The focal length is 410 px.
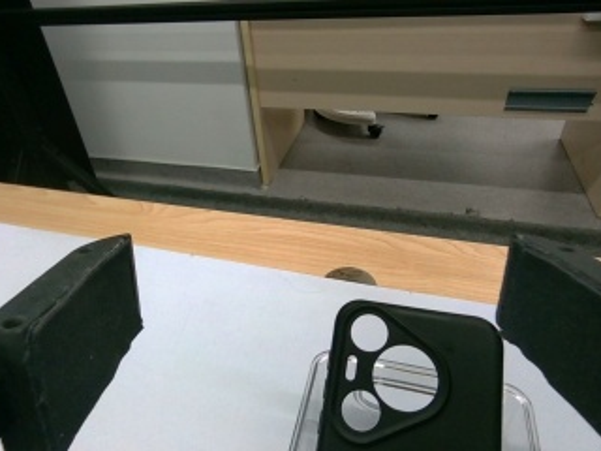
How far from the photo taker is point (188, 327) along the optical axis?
31.8cm

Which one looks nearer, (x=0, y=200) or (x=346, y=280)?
(x=346, y=280)

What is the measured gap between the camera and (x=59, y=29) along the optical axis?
1.430 m

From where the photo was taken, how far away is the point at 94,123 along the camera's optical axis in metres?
1.650

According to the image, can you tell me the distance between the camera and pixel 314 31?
1.238 m

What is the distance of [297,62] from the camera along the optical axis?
1.318 m

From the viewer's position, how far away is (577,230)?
1344mm

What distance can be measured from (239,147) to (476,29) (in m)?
0.859

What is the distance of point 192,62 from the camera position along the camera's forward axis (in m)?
1.374

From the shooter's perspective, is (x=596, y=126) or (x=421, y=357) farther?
(x=596, y=126)

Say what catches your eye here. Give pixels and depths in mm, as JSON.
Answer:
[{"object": "black phone case", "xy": [410, 386], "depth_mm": 192}]

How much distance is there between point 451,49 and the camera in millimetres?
1172

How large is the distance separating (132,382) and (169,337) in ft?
0.138

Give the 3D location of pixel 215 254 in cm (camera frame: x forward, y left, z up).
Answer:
(41.3, 8.8, -3.0)

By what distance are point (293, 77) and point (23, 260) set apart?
112.1 cm

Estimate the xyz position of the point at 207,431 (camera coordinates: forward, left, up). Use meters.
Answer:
(0.253, 0.059, -0.129)

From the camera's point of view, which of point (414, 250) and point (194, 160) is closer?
point (414, 250)

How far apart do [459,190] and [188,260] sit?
1.369m
